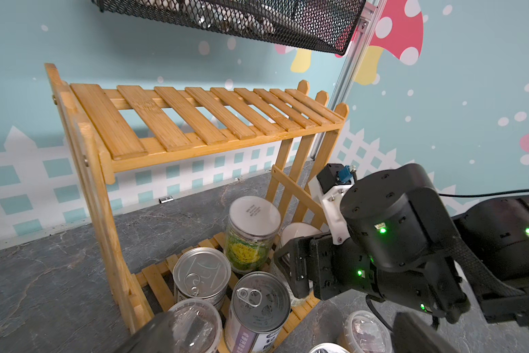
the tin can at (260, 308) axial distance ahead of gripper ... 0.128 m
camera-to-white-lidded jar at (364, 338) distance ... 0.332 m
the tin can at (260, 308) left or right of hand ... Left
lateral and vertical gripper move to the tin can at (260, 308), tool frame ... Left by 0.025 m, down by 0.149 m
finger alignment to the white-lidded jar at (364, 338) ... Right by 0.122 m, down by 0.233 m
